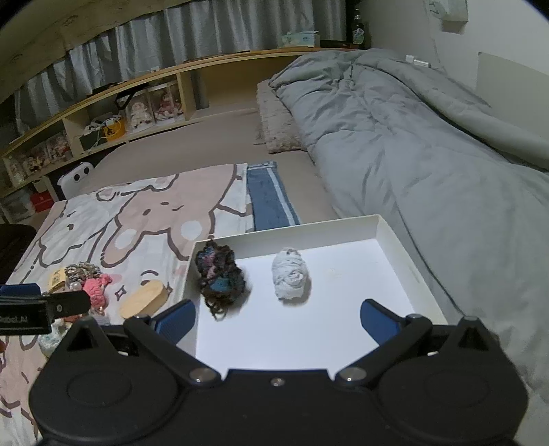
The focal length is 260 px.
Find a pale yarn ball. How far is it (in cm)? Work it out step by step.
Location: (290, 274)
Opposite edges: (272, 277), (308, 273)
Apparent size = √((308 − 272)² + (277 − 273)²) = 36 px
Real size ≈ 5.1 cm
Depth = focal length × real size / apparent size = 260 × 5.1 / 36 = 36.8 cm
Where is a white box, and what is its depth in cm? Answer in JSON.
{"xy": [392, 237], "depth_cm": 37.3}
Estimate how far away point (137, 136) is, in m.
1.069
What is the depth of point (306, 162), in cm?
73.9
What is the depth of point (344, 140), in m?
0.568
